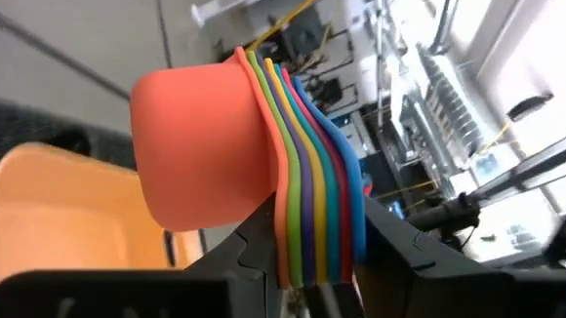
Prompt: Need depth of the stacked flat handles at (312, 265) from the camera. [feet]
Response: I'd estimate 0.3ft.

Prompt: What's the distance from my viewpoint to the nested measuring cups at (303, 174) (feet)?
Response: It's 0.3ft away.

Prompt: Between the nested measuring cups at (303, 174) and the spot at pixel (480, 57), what's the distance (feet)?
Response: Approximately 13.6ft.

Prompt: How far does the camera sit from the spot at pixel (138, 106) (feet)?
Response: About 0.4ft from the camera.

Prompt: In this picture, how far from the camera is the spot at pixel (480, 57) (feet)?
Response: The depth is 11.2ft.

